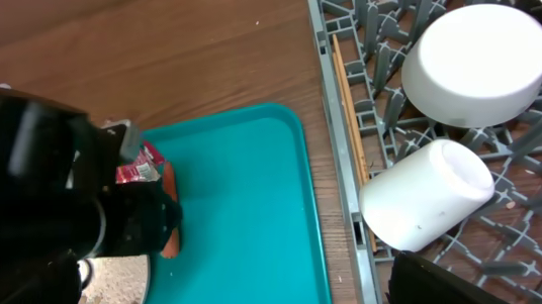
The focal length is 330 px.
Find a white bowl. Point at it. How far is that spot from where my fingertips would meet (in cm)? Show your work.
Where the fingertips would meet: pixel (233, 268), depth ≈ 9.5 cm
White bowl: pixel (474, 64), depth ≈ 28.3 cm
Ahead = object depth − fingertip depth = 28.3 − 9.5 = 18.8 cm
Right of the fingertips ≈ 21.0 cm
Down from the fingertips ≈ -10.8 cm
Straight-line distance = √(ahead² + right² + down²) = √(18.8² + 21.0² + (-10.8)²) = 30.2 cm
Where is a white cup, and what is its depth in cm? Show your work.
Pixel: (424, 195)
Opposite edges: (372, 230), (479, 158)
Span in the image = √((479 − 372)² + (230 − 158)²) = 129 px
Physical span ≈ 10.1 cm
Distance = focal length × physical span ÷ span in the image = 330 × 10.1 ÷ 129 = 25.8 cm
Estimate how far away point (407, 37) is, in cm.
39.8
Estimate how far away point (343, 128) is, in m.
0.296
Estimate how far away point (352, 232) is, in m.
0.267
